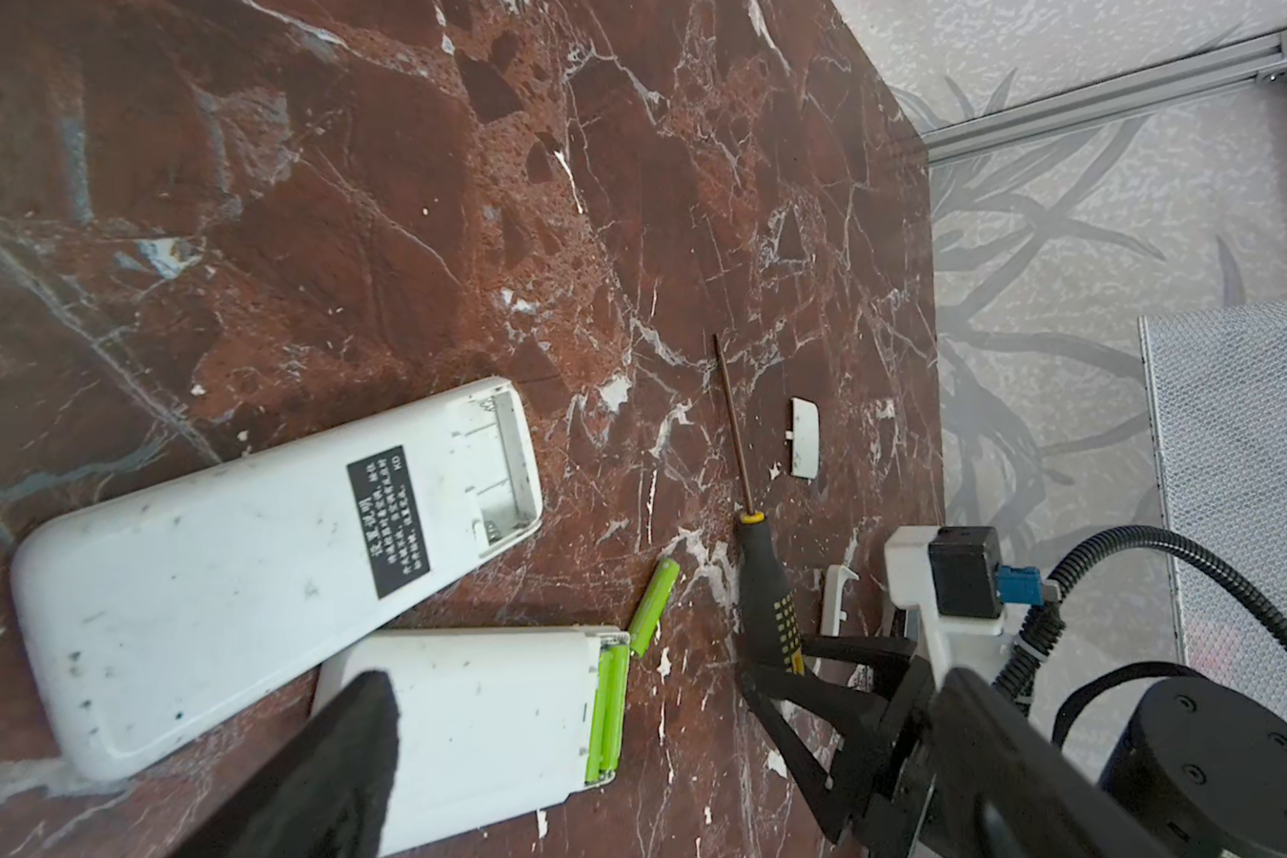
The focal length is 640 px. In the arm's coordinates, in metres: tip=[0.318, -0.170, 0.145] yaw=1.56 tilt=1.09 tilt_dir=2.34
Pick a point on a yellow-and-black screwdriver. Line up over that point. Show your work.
Yellow-and-black screwdriver: at (768, 619)
Going straight down, the gripper lands at: (281, 619)
Offset right in the image ≈ 0.254 m
Offset up in the image ≈ -0.036 m
Image right, in the arm's axes = (cos(yaw), sin(yaw)) = (cos(1.56), sin(1.56)) = (0.011, 1.000)
Image up, in the arm's axes = (-sin(yaw), cos(yaw)) = (-1.000, 0.011)
Move = offset right × image right + offset up × image up = 0.254 × (0.011, 1.000) + (-0.036) × (-1.000, 0.011) = (0.039, 0.254) m
New position = tip + move = (0.318, -0.170) + (0.039, 0.254) = (0.357, 0.084) m
Length of the move = √(0.039² + 0.254²) = 0.257 m
Lined up before the move (within 0.02 m)? 0.257 ≥ 0.02, so no
